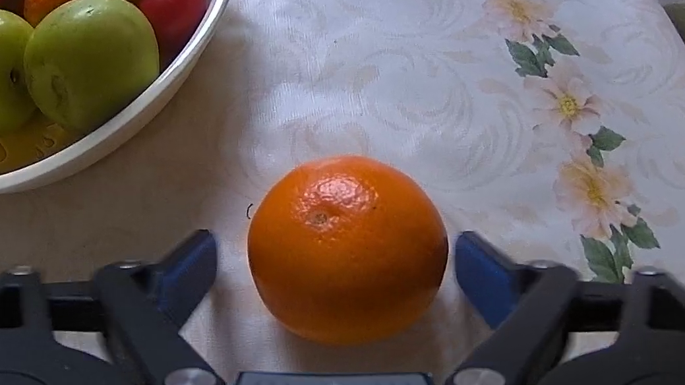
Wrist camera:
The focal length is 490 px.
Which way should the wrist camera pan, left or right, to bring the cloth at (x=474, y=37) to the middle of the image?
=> Right.
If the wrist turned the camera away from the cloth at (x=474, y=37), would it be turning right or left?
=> Left.
